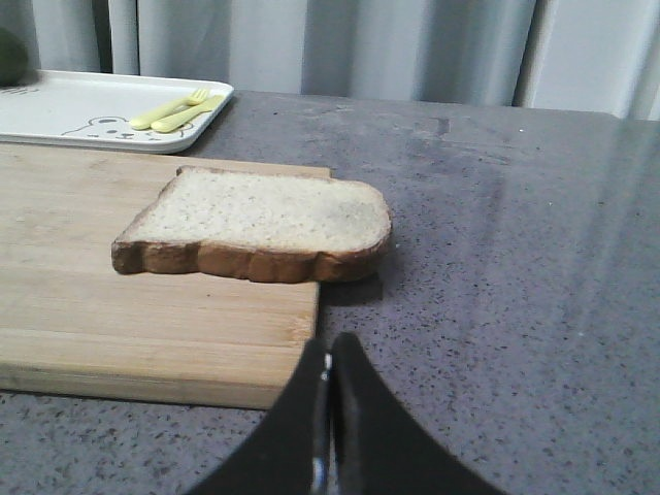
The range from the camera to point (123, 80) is 66.8cm.
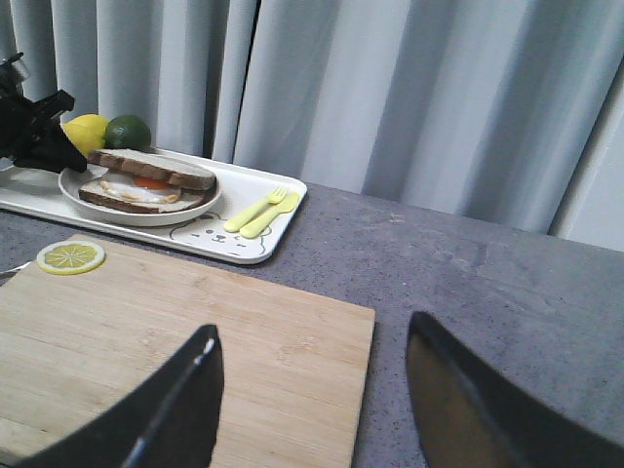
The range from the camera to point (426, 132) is 77.0cm.
